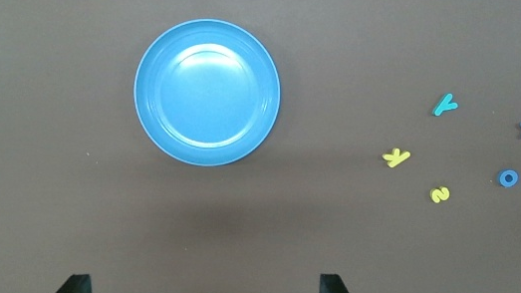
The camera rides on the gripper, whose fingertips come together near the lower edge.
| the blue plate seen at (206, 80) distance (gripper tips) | 397 millimeters |
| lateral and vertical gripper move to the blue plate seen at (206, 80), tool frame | 24 millimeters to the left, 108 millimeters up |
